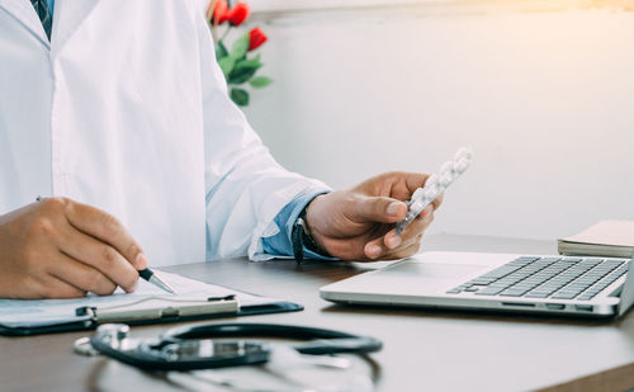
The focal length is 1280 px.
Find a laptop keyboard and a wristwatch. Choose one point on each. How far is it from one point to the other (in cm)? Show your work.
Laptop keyboard: pixel (547, 278), depth ≈ 124.5 cm
Wristwatch: pixel (303, 239), depth ≈ 154.9 cm
Offset in the image plane ≈ 24.2 cm
Depth offset = 154.9 - 124.5 = 30.4 cm
Total distance = √(offset in the image plane² + depth offset²) = √(24.2² + 30.4²) = 38.9 cm
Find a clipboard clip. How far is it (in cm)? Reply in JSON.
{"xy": [160, 308], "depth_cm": 112.3}
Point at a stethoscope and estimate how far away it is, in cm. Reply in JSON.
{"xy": [214, 346], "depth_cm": 97.1}
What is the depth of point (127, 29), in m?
1.80
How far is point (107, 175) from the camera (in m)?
1.73
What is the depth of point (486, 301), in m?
1.15
